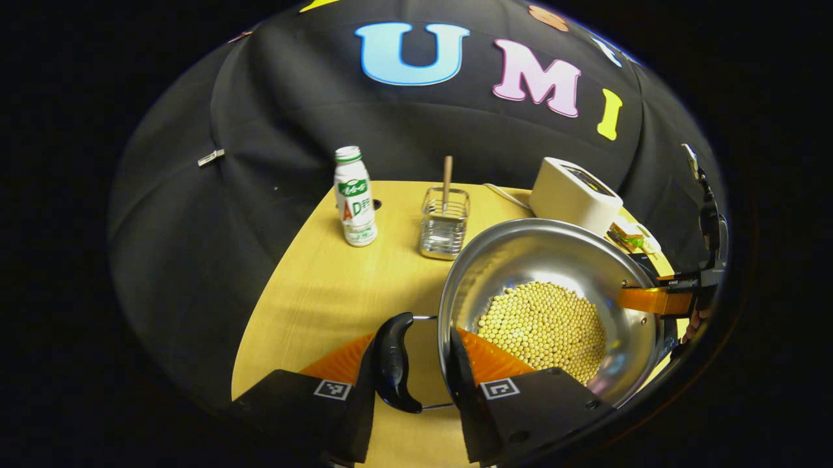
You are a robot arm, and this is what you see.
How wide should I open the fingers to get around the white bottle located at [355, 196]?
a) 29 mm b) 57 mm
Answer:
b)
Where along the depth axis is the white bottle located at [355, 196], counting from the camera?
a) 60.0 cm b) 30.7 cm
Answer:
b)
